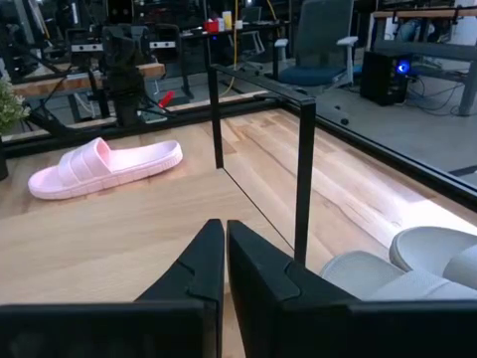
Is the grey slide at column 468, row 259 less than 10 cm from the gripper's fingertips? Answer yes or no.
no

From the tips of the fingers, how far forward along the approach axis is the pale pink slide at column 95, row 168 (cm)?
37.4

left/right distance from the fingertips to the pale pink slide at column 95, row 168
(Unit: cm) Use signs: + is right.
-17.3

